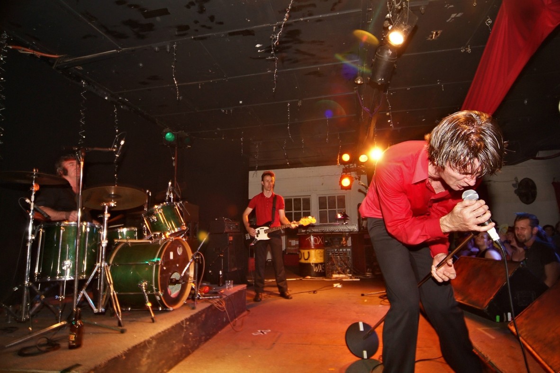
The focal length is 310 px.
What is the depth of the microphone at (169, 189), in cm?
477.0
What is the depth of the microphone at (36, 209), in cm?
323.6
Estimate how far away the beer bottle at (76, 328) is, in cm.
223.2
